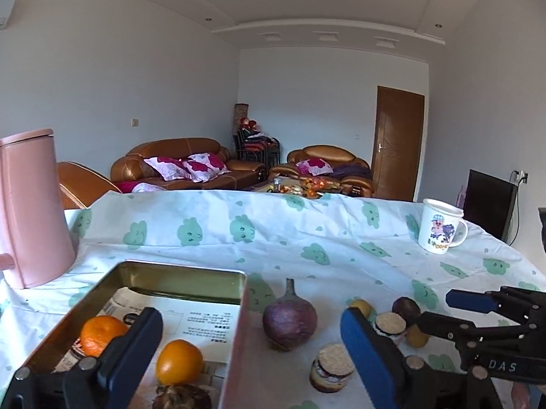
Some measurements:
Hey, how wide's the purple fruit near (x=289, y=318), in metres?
0.047 metres.

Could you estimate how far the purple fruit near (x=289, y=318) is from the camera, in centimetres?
20.8 centimetres.

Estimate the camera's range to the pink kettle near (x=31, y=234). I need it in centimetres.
25.3 centimetres.

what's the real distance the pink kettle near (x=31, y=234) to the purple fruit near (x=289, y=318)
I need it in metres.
0.343 metres.

